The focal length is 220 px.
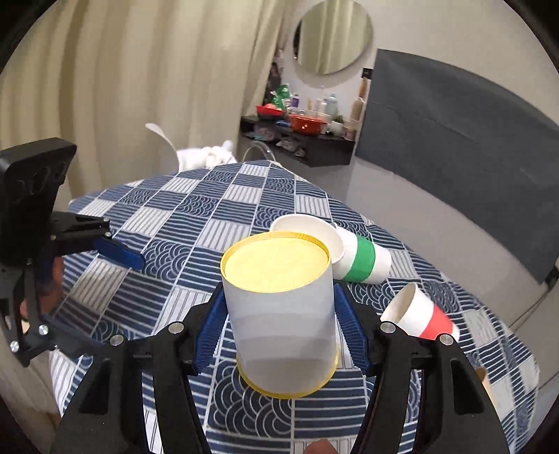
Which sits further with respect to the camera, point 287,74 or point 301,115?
point 287,74

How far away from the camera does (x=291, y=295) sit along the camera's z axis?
0.08m

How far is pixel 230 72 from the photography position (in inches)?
37.45

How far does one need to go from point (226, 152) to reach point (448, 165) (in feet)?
3.35

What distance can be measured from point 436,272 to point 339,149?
79.6cm

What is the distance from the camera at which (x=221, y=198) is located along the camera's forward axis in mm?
416

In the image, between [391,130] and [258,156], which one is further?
[258,156]

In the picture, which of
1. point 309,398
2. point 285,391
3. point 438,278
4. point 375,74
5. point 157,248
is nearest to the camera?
point 285,391

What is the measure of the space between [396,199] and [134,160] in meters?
1.41

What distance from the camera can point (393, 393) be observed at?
0.04 m

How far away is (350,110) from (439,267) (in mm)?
884

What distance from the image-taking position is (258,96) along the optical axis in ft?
3.90

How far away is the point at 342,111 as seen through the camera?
0.97m

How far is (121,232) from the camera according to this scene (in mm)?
284

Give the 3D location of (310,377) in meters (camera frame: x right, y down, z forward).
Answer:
(0.018, 0.082, 0.100)

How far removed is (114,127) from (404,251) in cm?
138.0

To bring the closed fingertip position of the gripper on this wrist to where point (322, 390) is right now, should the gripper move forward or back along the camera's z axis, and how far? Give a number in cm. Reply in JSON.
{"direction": "forward", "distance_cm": 2.9}

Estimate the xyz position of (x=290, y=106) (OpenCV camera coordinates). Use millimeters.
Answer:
(74, -767, 1143)

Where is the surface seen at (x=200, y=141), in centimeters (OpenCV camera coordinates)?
(-45.8, -53.1, 111.1)

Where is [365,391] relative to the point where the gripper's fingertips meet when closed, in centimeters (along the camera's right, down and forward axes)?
(8.5, 12.1, 2.8)

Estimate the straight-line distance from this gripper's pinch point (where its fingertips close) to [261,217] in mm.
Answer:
262

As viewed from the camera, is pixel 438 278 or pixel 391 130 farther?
pixel 391 130

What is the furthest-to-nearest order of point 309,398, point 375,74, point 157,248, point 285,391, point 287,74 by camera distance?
point 287,74, point 375,74, point 157,248, point 309,398, point 285,391

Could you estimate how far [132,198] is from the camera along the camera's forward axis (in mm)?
370

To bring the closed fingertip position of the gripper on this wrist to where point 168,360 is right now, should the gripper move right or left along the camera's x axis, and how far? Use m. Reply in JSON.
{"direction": "left", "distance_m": 0.039}

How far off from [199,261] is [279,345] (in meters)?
0.21

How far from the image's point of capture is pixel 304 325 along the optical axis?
0.09 meters
